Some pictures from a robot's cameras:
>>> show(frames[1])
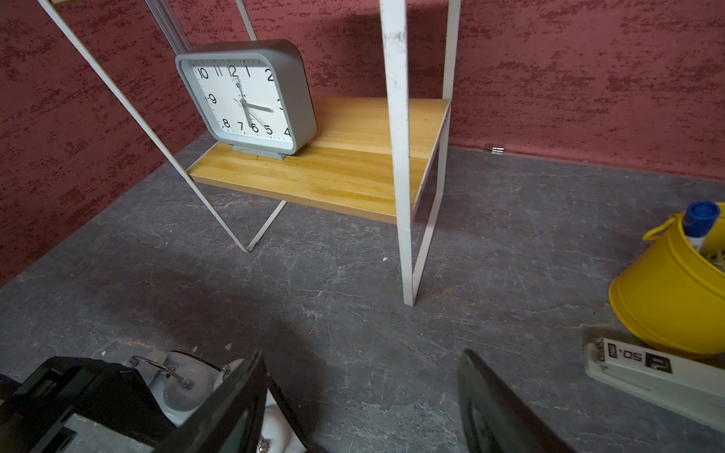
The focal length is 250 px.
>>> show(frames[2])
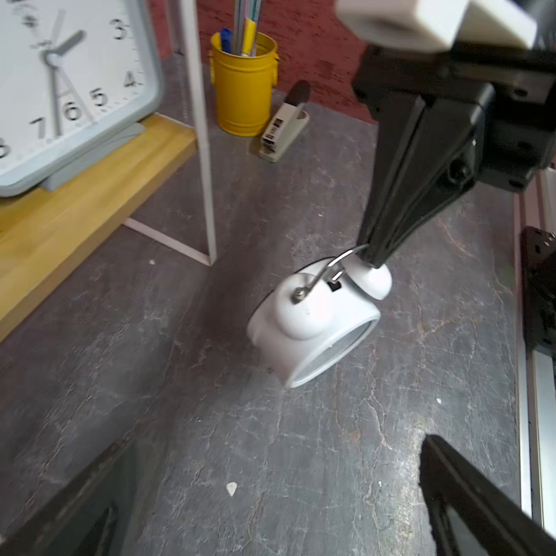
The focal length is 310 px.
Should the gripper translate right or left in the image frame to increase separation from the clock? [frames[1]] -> Right.
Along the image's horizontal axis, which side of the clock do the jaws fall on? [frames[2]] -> Right.
